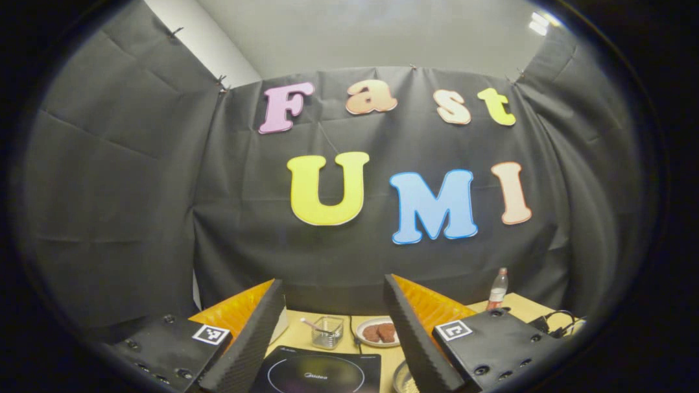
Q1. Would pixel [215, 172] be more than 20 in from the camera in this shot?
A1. yep

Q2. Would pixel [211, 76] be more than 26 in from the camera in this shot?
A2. yep

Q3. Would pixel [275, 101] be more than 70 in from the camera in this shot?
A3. nope

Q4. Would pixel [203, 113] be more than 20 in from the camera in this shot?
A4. yep

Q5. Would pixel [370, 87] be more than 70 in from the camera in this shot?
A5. nope

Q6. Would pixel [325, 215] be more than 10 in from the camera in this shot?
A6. yep

